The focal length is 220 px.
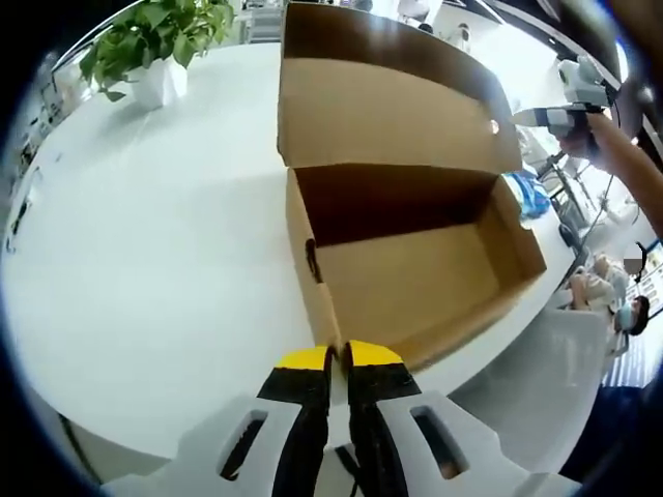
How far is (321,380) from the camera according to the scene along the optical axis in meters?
0.07

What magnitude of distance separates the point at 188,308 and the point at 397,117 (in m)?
0.27

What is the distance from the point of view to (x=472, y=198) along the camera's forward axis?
27.7 centimetres

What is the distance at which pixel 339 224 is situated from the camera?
0.798 ft

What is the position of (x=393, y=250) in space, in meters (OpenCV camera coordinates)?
(0.060, 0.004, 0.245)

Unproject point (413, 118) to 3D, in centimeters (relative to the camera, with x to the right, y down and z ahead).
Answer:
(7.3, -12.6, 18.1)

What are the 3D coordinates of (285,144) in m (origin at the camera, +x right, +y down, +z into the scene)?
(-0.041, -0.077, 0.148)

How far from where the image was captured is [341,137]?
157mm

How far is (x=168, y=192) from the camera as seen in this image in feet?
0.70

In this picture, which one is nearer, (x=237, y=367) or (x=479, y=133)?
(x=237, y=367)

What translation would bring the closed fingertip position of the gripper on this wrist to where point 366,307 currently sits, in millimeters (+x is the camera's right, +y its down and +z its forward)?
(28, 9, 86)

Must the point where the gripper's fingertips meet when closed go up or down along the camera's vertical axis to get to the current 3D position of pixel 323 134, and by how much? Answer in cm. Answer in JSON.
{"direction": "up", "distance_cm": 13.7}

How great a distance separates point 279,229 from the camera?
0.23 m

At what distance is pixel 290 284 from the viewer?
20.7 centimetres

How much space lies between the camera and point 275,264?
0.21m

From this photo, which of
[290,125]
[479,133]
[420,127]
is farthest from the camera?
[479,133]

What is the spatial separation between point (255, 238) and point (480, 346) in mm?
304

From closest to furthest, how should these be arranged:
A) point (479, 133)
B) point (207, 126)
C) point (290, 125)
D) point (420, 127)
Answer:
point (290, 125), point (420, 127), point (479, 133), point (207, 126)

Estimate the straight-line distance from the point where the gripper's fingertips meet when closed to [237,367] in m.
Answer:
0.11

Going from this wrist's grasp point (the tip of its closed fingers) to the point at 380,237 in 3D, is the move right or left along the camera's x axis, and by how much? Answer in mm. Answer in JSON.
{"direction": "right", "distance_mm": 49}

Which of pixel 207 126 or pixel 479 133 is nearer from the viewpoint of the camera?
pixel 479 133

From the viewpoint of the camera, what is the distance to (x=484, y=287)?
25.4cm

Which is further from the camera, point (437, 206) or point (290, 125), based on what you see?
point (437, 206)

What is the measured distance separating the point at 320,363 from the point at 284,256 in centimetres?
14.7

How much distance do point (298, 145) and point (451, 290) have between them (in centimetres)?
22.9

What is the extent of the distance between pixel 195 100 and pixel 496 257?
63.6 cm

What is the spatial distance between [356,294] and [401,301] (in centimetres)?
5.0
